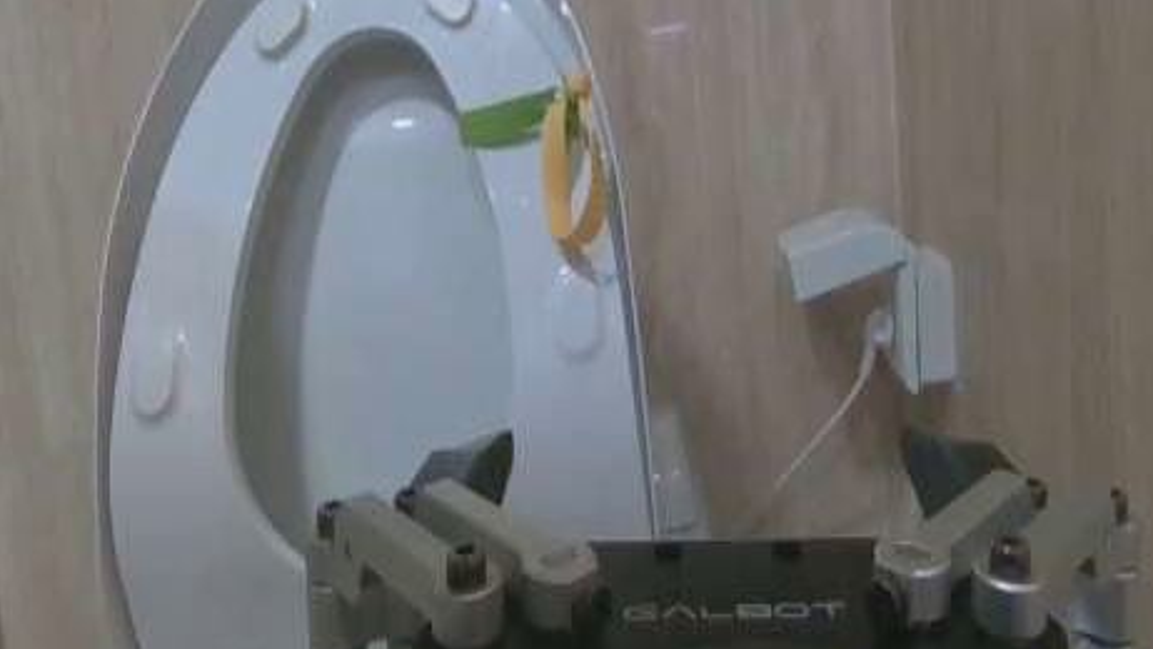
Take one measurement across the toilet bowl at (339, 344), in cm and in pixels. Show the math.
True size: about 38.0 cm
Edges: (103, 314), (643, 383)
Apparent size = sqrt((643 - 103)^2 + (383 - 314)^2) = 544 px
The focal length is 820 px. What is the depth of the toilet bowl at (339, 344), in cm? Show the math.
Distance from the camera = focal length * true size / apparent size = 820 * 38.0 / 544 = 57.3 cm
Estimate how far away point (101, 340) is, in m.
0.56
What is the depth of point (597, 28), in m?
0.90
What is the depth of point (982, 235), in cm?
71.3
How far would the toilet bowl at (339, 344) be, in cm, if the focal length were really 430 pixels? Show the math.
Distance from the camera = focal length * true size / apparent size = 430 * 38.0 / 544 = 30.0 cm
